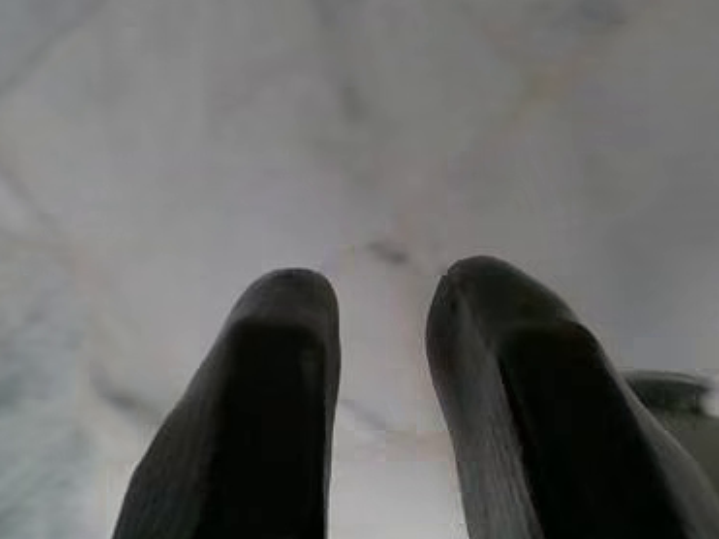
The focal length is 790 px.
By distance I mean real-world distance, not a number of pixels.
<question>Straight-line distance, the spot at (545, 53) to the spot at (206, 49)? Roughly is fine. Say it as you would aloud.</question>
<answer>Twenty-eight centimetres</answer>
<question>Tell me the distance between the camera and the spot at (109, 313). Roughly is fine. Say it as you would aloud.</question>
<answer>Sixty-six centimetres</answer>
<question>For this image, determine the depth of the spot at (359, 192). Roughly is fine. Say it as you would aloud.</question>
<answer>Sixty-five centimetres</answer>
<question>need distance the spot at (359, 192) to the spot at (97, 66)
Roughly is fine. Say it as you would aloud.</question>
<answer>Twenty-six centimetres</answer>
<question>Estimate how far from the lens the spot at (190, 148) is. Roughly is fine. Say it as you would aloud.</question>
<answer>Sixty-six centimetres</answer>
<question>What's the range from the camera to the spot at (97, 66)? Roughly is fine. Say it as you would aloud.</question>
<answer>Sixty-eight centimetres</answer>
